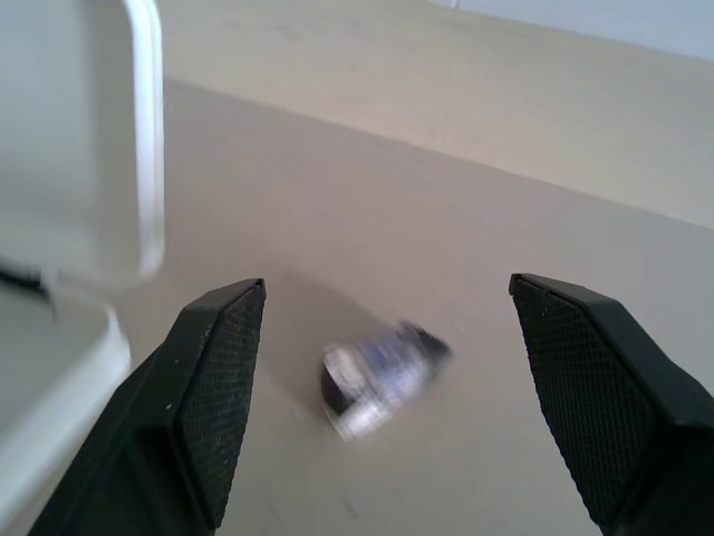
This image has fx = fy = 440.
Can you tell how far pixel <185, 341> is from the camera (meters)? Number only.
0.069
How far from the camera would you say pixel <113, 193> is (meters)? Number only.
0.110
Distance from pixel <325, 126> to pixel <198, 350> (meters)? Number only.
0.235
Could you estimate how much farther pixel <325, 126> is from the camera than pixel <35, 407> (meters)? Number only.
0.162
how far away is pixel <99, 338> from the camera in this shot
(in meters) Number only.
0.133
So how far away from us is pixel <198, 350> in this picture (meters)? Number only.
0.067
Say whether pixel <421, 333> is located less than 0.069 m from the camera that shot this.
No.
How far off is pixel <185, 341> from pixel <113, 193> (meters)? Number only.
0.061
